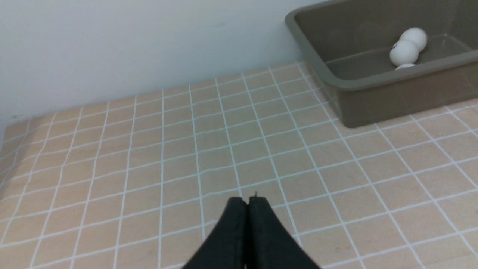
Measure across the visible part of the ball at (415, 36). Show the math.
True span ≈ 3.6 cm
Endpoints: (405, 31), (426, 43)
Span in the image = sqrt((426 - 405)^2 + (43 - 31)^2) = 24 px
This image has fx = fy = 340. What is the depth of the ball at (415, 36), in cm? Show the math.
Distance = focal length * true span / span in the image = 340 * 3.6 / 24 = 51.0 cm
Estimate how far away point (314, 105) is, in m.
0.496
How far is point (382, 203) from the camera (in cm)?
35.4
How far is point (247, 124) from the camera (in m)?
0.491
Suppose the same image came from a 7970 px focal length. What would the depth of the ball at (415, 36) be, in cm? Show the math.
Distance = focal length * true span / span in the image = 7970 * 3.6 / 24 = 1195.5 cm
